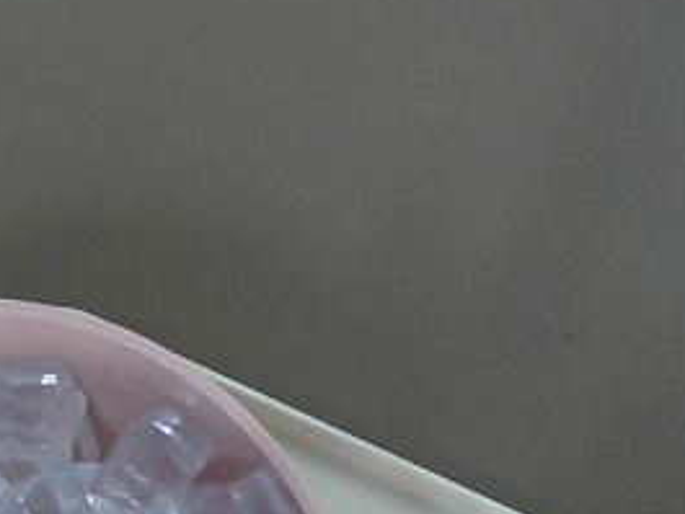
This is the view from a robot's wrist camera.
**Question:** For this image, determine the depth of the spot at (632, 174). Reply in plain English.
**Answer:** The z-distance from the camera to the spot at (632, 174) is 37.3 centimeters.

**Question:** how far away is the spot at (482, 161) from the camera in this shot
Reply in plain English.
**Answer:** The spot at (482, 161) appears at a camera distance of 38.4 centimeters.

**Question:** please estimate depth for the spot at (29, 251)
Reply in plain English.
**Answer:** The distance between the lens and the spot at (29, 251) is 40.3 centimeters.

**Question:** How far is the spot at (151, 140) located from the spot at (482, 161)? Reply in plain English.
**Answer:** The straight-line distance between the spot at (151, 140) and the spot at (482, 161) is 11.1 centimeters.

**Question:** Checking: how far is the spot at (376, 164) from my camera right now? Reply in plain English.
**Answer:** Along the camera's viewing axis, the spot at (376, 164) is 39.0 centimeters out.

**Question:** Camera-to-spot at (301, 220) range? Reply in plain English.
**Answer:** Relative to the camera, the spot at (301, 220) sits at a depth of 38.9 centimeters.

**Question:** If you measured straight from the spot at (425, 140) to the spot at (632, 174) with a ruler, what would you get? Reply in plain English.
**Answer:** The Euclidean distance from the spot at (425, 140) to the spot at (632, 174) measures 6.7 centimeters.

